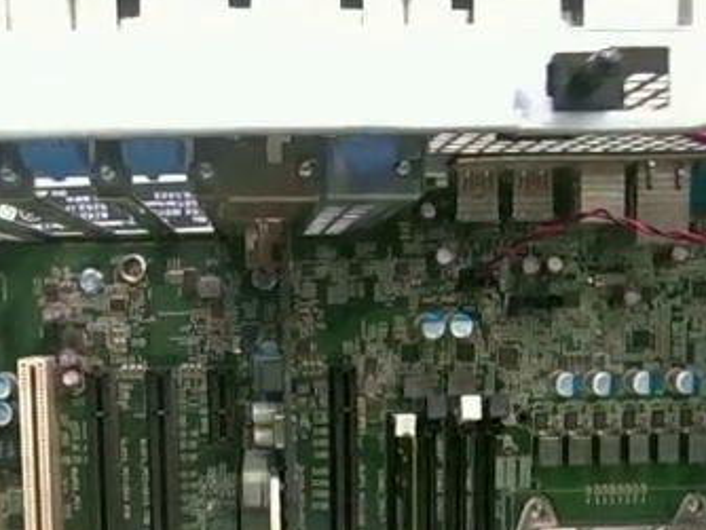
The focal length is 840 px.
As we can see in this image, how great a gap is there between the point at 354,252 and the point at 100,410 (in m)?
0.101

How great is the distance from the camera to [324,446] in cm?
28.1

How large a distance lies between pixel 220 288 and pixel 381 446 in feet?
0.253

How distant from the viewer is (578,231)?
29.4 cm

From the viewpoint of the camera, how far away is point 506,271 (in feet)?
0.951

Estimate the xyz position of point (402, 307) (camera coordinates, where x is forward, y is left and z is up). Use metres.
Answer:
(0.287, -0.016, -0.015)

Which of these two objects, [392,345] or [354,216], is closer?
[354,216]

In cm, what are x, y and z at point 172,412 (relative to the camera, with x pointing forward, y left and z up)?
(27.6, 6.1, -5.0)

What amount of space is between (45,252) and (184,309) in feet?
0.167

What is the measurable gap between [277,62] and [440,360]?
171 mm

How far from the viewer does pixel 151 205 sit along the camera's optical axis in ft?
0.647

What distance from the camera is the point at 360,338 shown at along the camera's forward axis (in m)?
0.285

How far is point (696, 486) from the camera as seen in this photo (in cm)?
29.6

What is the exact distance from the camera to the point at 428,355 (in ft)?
0.942

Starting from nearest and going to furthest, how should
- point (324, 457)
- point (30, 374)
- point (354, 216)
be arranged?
point (354, 216)
point (30, 374)
point (324, 457)

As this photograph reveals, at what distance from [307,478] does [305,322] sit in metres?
0.054

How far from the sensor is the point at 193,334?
0.279 m

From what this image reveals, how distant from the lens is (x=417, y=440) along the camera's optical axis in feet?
0.897

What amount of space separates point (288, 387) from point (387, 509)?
0.180 ft

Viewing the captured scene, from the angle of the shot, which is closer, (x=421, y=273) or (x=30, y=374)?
(x=30, y=374)

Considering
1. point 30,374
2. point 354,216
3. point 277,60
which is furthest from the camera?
point 30,374

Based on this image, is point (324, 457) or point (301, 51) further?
point (324, 457)

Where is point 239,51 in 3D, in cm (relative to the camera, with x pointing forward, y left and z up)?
(13.4, 1.8, 3.3)
